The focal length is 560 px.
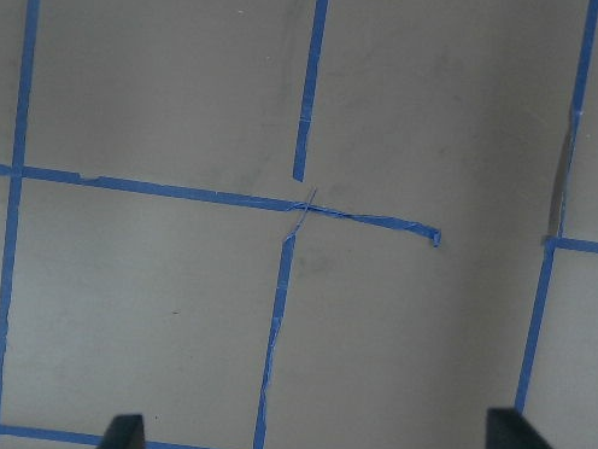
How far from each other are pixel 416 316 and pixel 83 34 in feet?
1.258

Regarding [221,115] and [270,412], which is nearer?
[221,115]

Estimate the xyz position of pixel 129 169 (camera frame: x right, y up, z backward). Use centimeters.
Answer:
(-14.8, 4.8, -48.2)

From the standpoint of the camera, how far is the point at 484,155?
50.6 cm

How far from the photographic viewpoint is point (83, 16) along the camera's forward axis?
465mm

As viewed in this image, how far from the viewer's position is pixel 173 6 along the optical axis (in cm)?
47.0

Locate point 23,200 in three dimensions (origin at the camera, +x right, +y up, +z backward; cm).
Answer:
(-24.1, 2.1, -47.7)

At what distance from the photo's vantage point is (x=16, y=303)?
19.14 inches

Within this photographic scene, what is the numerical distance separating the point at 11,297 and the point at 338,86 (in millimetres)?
344

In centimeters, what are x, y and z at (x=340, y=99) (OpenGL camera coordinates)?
(3.6, 10.9, -49.0)

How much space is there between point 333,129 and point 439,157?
0.098m

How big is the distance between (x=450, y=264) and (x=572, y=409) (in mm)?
184

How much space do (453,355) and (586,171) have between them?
204 millimetres

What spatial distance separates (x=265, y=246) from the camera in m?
0.499

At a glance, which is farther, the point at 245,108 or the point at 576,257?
the point at 576,257

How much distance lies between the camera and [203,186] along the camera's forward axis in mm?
489

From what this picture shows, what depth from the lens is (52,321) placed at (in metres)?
0.491

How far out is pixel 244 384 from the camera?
51.1 cm

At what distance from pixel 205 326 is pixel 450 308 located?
22.3 cm

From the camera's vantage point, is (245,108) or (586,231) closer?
(245,108)

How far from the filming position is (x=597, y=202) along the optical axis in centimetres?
51.9
